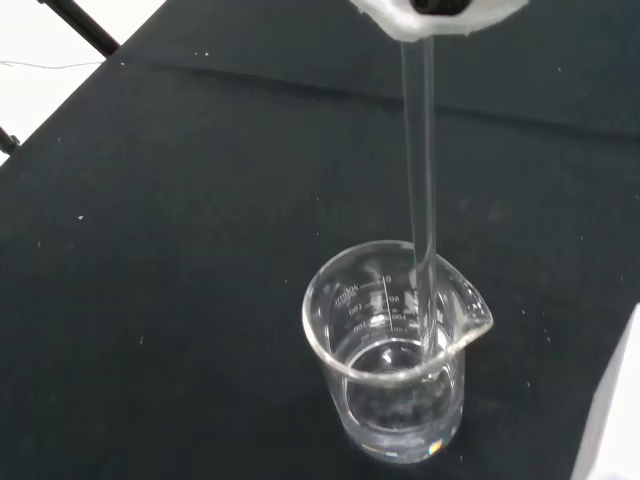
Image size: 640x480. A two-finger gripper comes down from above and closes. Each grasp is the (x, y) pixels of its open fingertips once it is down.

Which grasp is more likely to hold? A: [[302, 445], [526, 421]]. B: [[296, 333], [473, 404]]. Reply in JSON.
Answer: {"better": "B", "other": "slips"}

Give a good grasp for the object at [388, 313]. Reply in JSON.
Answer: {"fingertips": [[298, 351], [501, 326]]}

